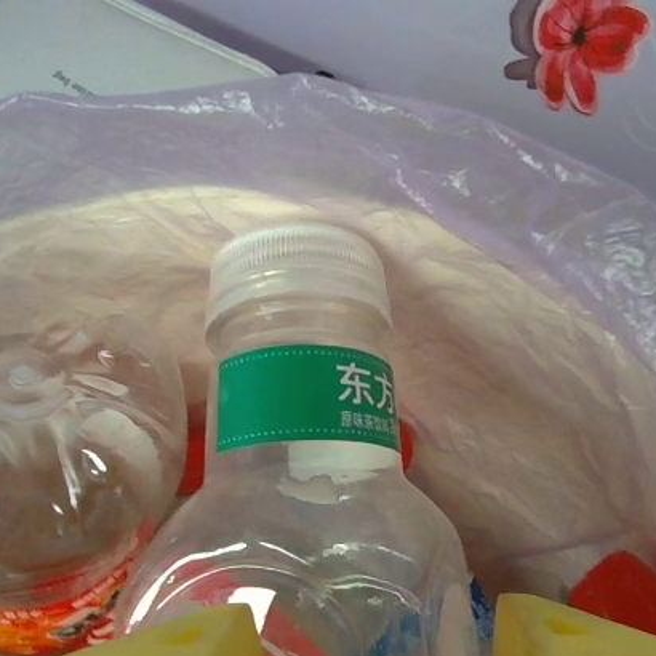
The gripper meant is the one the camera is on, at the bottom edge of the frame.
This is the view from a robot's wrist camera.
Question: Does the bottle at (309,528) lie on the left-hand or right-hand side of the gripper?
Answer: Compared with the jaws, the bottle at (309,528) is off to the left.

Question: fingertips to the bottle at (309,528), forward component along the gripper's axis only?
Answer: The bottle at (309,528) lies ahead of the gripper tips, along the gripper axis, by 1.6 centimeters.

